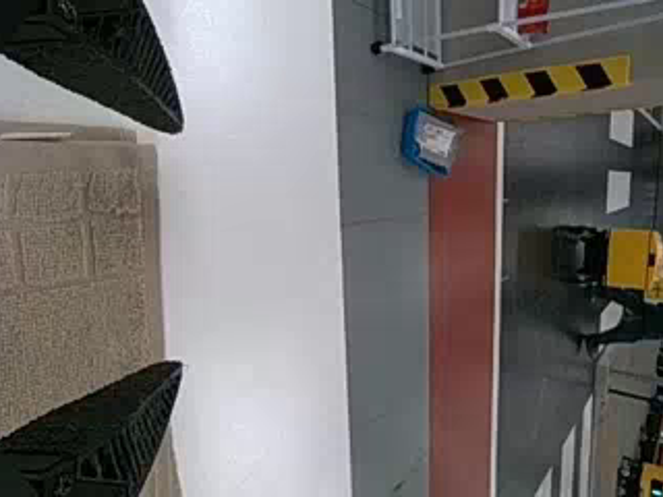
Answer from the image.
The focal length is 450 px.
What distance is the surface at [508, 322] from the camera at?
3.035 m

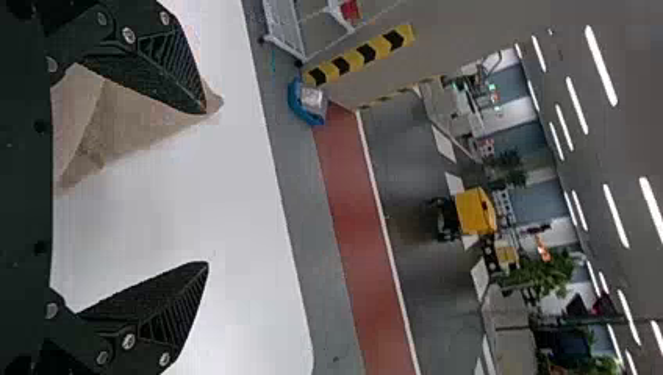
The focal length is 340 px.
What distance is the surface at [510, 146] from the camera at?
13.270 m

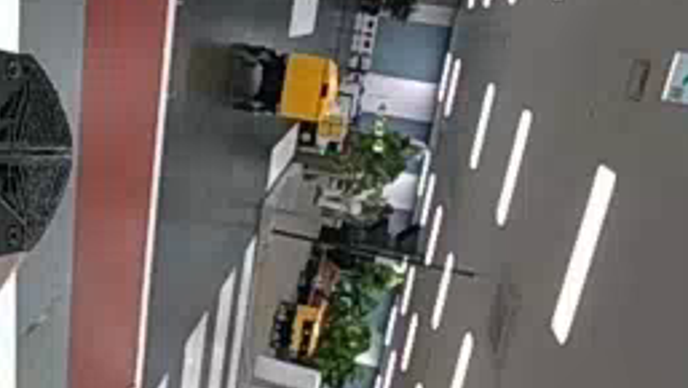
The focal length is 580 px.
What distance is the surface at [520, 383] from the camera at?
5.022 m

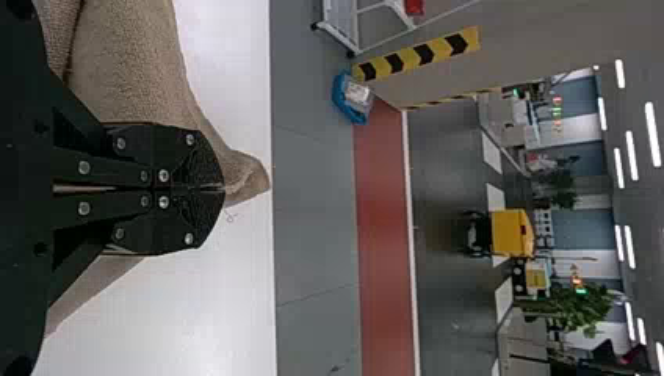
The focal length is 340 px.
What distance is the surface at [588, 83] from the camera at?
11.881 m

